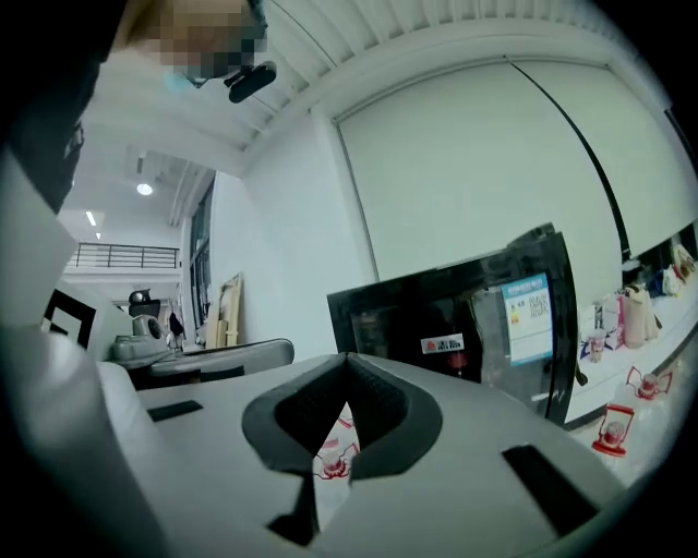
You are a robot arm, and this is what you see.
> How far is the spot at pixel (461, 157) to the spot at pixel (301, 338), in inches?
62.2 in
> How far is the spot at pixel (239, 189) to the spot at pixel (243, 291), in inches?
53.4 in
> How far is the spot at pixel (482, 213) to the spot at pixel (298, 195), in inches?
48.5 in
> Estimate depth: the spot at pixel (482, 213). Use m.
0.727 m
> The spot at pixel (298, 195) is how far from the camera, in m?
1.158 m
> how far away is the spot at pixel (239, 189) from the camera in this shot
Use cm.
175.0 cm
